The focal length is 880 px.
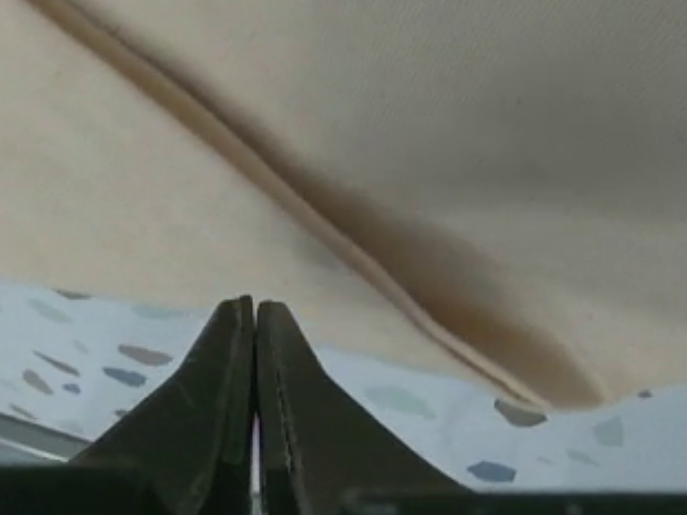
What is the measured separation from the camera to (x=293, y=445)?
85mm

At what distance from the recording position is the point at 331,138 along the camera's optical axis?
0.491 feet

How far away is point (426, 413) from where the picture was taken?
0.23 m

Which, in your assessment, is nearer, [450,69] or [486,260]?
[450,69]

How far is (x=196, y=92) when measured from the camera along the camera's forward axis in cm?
14.7

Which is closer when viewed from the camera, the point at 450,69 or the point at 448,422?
the point at 450,69

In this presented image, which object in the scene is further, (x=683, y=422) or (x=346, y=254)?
(x=683, y=422)

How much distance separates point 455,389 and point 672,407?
49mm

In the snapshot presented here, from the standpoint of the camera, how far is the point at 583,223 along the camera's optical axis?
14.9 cm

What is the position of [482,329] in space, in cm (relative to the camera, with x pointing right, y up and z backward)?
(2.6, -1.4, -17.3)

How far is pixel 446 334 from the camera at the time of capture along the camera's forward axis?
0.16m

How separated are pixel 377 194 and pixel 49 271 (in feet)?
0.27

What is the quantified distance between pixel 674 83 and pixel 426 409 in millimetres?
130

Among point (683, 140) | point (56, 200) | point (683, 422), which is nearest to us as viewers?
point (683, 140)

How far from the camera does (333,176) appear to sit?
0.15m

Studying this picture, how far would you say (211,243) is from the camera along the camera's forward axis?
17.2cm

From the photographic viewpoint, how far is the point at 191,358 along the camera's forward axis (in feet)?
0.37

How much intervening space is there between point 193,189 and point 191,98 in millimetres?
21

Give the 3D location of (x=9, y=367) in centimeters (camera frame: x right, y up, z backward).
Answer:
(-12.6, -4.2, -32.2)

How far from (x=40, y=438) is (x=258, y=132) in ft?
0.96

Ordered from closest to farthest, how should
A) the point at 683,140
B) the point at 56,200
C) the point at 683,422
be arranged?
1. the point at 683,140
2. the point at 56,200
3. the point at 683,422

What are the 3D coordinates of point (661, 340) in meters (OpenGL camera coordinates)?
(0.058, -0.015, -0.167)

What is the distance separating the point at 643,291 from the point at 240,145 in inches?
2.97
